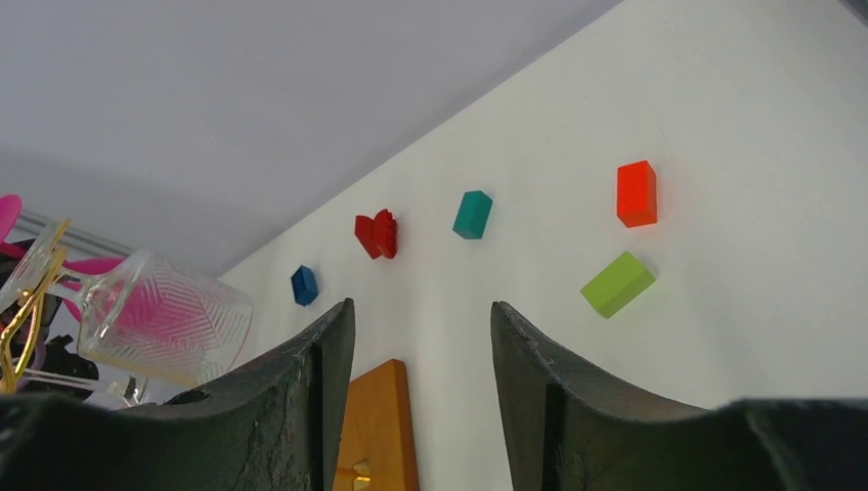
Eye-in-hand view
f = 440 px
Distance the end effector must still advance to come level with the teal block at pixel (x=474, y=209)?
27.2 centimeters
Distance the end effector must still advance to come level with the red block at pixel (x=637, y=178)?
20.5 centimeters
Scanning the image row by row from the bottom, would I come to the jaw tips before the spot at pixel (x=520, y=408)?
no
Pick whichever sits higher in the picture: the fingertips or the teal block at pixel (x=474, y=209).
the teal block at pixel (x=474, y=209)
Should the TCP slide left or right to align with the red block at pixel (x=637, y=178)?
right
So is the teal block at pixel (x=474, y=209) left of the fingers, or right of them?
right
